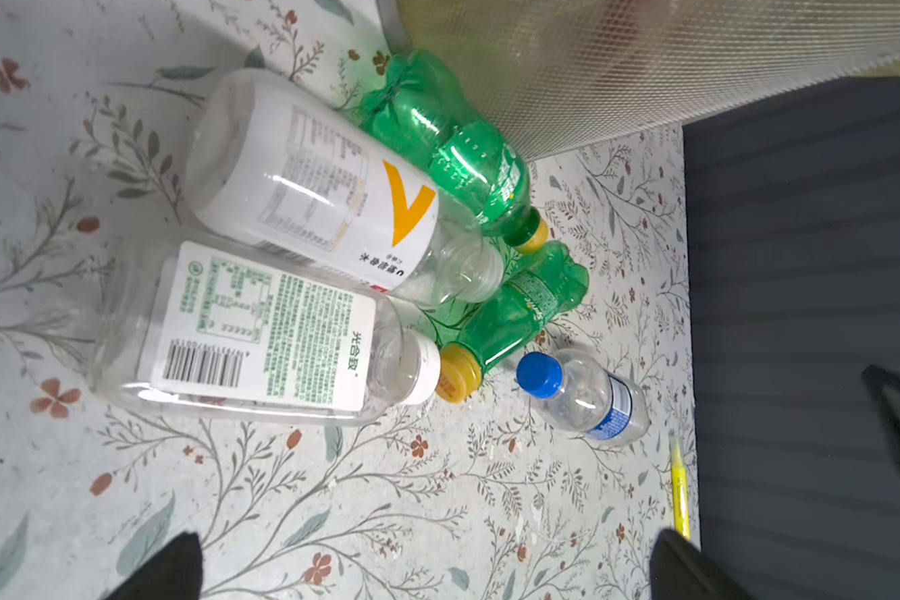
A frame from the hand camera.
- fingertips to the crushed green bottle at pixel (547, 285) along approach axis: 21.9 cm
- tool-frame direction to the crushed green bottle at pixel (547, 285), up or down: down
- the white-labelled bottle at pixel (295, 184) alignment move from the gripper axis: left by 4.8 cm; up by 4.6 cm
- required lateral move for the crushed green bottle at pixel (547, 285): right
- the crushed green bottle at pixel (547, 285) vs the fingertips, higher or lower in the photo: higher
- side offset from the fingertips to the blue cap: right by 8.7 cm
